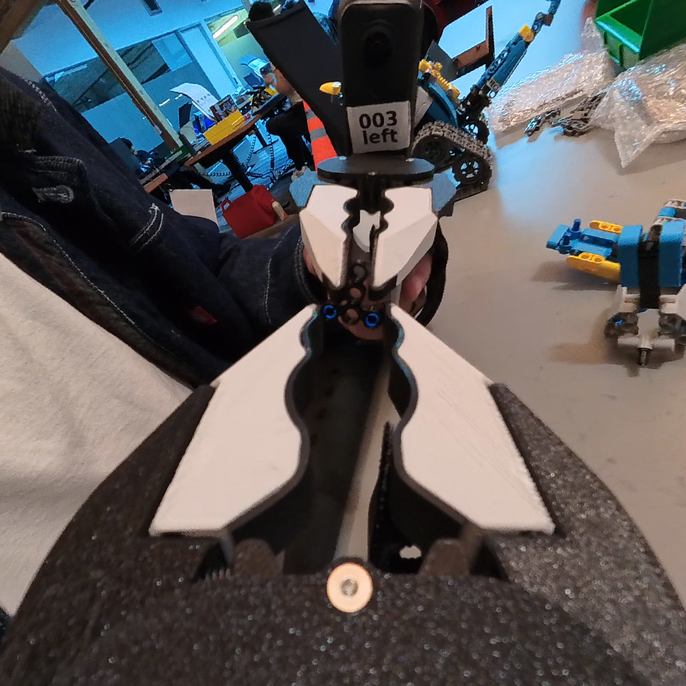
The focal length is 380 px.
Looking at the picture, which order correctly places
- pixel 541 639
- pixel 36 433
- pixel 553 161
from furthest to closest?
pixel 553 161 → pixel 36 433 → pixel 541 639

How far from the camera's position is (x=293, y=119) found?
304.8cm

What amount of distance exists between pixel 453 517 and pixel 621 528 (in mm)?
27

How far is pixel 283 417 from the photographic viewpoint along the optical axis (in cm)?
8.5

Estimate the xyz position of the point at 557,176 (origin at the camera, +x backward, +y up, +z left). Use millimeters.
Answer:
(-381, 170, -220)

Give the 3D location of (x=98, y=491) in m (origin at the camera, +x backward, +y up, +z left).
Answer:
(-0.070, -0.027, 0.044)

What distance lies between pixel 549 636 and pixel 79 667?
0.057 metres

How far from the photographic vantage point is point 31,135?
0.271m

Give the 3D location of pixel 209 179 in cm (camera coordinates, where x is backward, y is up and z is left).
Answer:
(-401.4, 171.5, 139.3)

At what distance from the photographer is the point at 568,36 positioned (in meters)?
0.668

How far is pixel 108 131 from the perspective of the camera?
4950mm

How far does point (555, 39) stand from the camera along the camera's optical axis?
0.691 metres

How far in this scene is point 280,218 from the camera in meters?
3.102

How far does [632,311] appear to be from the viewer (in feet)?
0.649

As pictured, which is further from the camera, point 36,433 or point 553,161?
point 553,161

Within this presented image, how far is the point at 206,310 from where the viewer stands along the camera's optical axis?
1.155 feet

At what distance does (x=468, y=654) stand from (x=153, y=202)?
384 millimetres

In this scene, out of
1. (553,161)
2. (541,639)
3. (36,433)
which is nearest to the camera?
(541,639)

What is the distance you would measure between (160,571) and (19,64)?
7122 millimetres

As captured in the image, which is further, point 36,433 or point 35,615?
point 36,433

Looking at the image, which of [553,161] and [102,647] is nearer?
[102,647]

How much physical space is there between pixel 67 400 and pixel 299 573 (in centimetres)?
17.9

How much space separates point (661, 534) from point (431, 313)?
166mm
